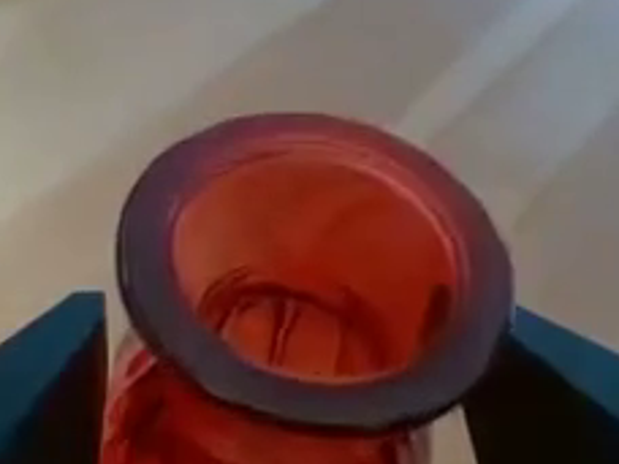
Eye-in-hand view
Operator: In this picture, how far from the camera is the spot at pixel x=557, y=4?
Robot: It's roughly 309 millimeters from the lens.
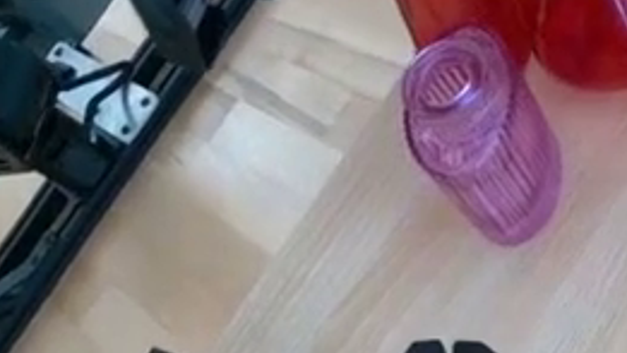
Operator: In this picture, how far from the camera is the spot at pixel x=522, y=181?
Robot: It's roughly 302 millimeters from the lens.
